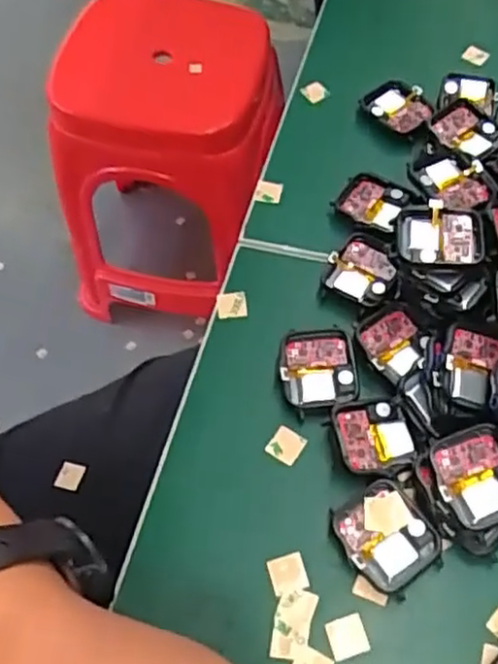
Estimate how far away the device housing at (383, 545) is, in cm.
30.9
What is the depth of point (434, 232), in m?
0.345
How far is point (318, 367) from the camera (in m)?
0.344
